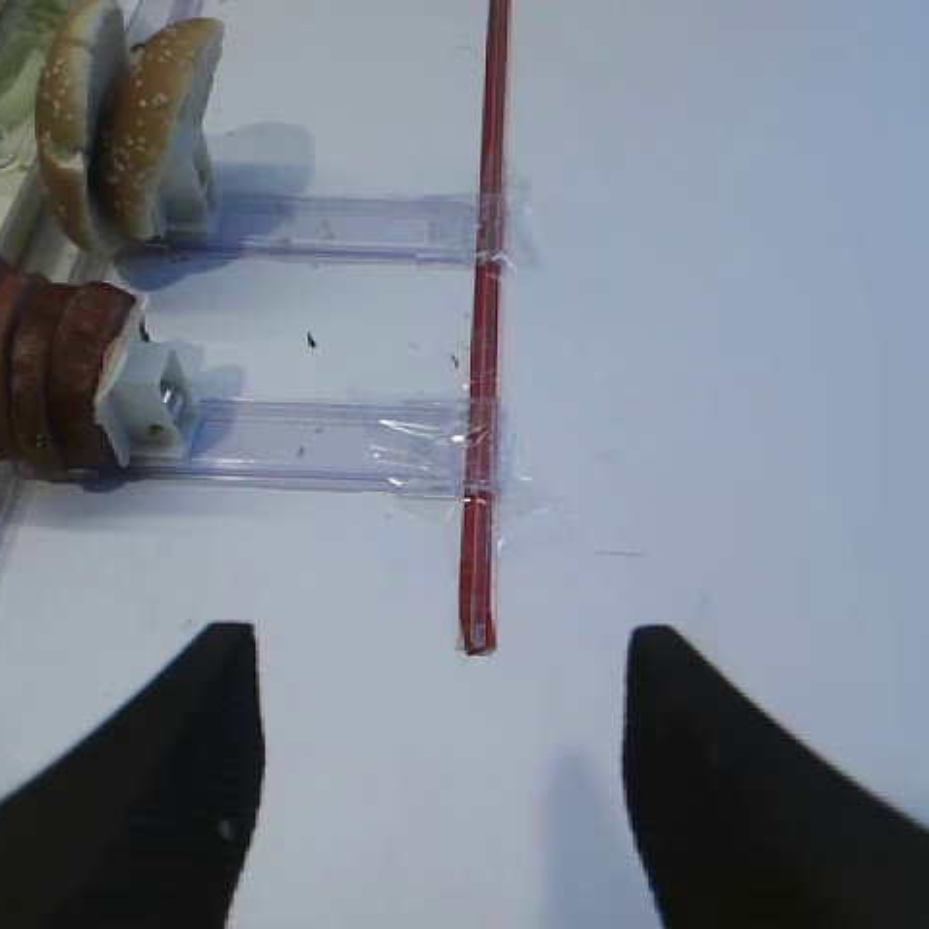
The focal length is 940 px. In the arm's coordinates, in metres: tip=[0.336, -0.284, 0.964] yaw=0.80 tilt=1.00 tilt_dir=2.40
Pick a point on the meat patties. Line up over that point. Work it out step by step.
Meat patties: at (16, 370)
Going straight down, the gripper lands at: (469, 916)
Error right in the image ≈ -0.136 m
Error up in the image ≈ 0.144 m
Image right, in the arm's axes = (cos(yaw), sin(yaw)) = (cos(0.80), sin(0.80)) = (0.697, 0.717)
Image up, in the arm's axes = (-sin(yaw), cos(yaw)) = (-0.717, 0.697)
Move = error right × image right + error up × image up = -0.136 × (0.697, 0.717) + 0.144 × (-0.717, 0.697) = (-0.198, 0.003) m
Target = tip + move = (0.336, -0.284) + (-0.198, 0.003) = (0.138, -0.281) m
Distance to move = √((-0.198)² + 0.003²) = 0.198 m
Already lined up (within 0.02 m)? 0.198 ≥ 0.02, so no
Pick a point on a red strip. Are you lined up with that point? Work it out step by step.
Red strip: at (482, 486)
Going straight down, the gripper lands at: (469, 916)
Error right in the image ≈ 0.007 m
Error up in the image ≈ 0.136 m
Image right, in the arm's axes = (cos(yaw), sin(yaw)) = (cos(0.80), sin(0.80)) = (0.697, 0.717)
Image up, in the arm's axes = (-sin(yaw), cos(yaw)) = (-0.717, 0.697)
Move = error right × image right + error up × image up = 0.007 × (0.697, 0.717) + 0.136 × (-0.717, 0.697) = (-0.093, 0.100) m
Target = tip + move = (0.336, -0.284) + (-0.093, 0.100) = (0.243, -0.184) m
Distance to move = √((-0.093)² + 0.100²) = 0.137 m
Lined up (within 0.02 m)? 0.137 ≥ 0.02, so no
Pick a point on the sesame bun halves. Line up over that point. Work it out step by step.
Sesame bun halves: at (120, 117)
Going straight down, the gripper lands at: (469, 916)
Error right in the image ≈ -0.117 m
Error up in the image ≈ 0.244 m
Image right, in the arm's axes = (cos(yaw), sin(yaw)) = (cos(0.80), sin(0.80)) = (0.697, 0.717)
Image up, in the arm's axes = (-sin(yaw), cos(yaw)) = (-0.717, 0.697)
Move = error right × image right + error up × image up = -0.117 × (0.697, 0.717) + 0.244 × (-0.717, 0.697) = (-0.256, 0.086) m
Target = tip + move = (0.336, -0.284) + (-0.256, 0.086) = (0.080, -0.198) m
Distance to move = √((-0.256)² + 0.086²) = 0.270 m
Already lined up (within 0.02 m)? 0.270 ≥ 0.02, so no
